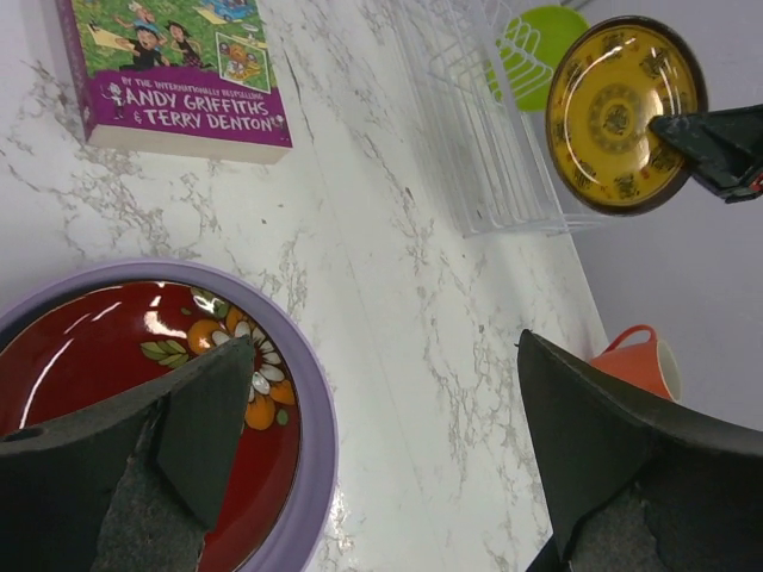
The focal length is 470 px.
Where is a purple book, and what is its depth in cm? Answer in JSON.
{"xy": [179, 72], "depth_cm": 29.5}
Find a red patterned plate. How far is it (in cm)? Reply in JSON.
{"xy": [107, 346], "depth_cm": 23.2}
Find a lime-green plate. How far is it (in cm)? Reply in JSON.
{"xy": [541, 36], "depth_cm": 67.2}
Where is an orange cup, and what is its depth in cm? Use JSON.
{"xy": [638, 358], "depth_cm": 60.3}
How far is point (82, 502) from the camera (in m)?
0.067
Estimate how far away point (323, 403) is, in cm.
30.0
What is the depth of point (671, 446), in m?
0.067
